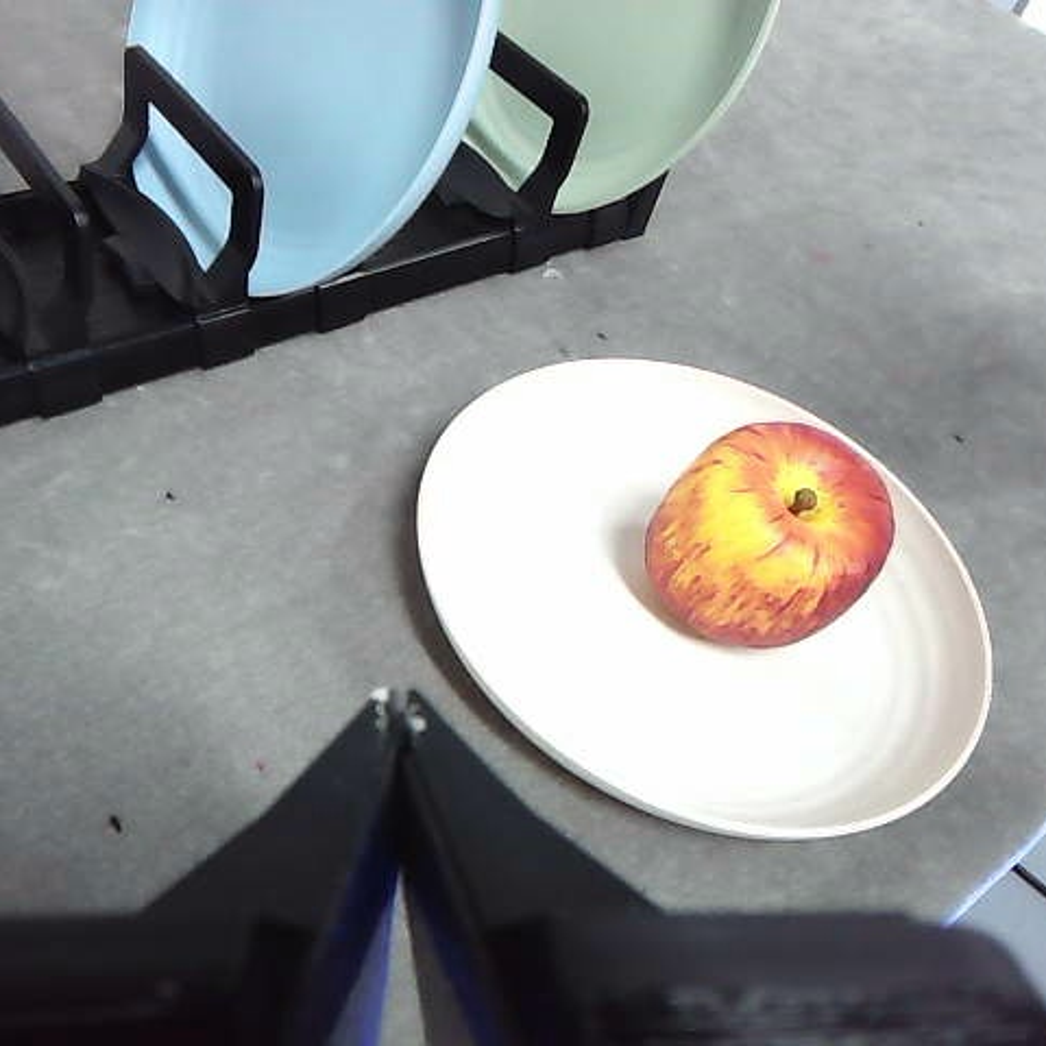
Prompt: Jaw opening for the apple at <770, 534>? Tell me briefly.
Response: Around 0.076 meters, I'd say.

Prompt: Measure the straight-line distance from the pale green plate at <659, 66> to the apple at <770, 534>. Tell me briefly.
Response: Around 0.249 meters, point to point.

